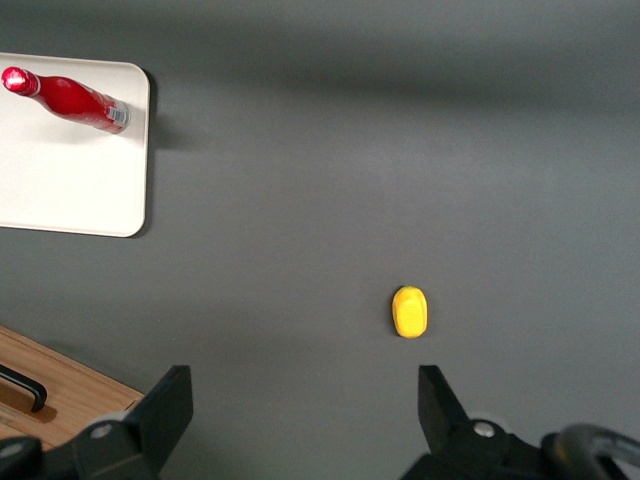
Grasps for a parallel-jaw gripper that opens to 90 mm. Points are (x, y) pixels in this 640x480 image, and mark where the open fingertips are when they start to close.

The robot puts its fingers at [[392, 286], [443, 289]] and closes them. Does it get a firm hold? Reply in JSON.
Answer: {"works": false, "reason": "slips"}

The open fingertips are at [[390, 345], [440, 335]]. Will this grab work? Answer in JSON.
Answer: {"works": false, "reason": "misses"}

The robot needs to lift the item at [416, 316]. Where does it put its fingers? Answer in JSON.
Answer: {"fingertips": [[385, 309], [430, 308]]}

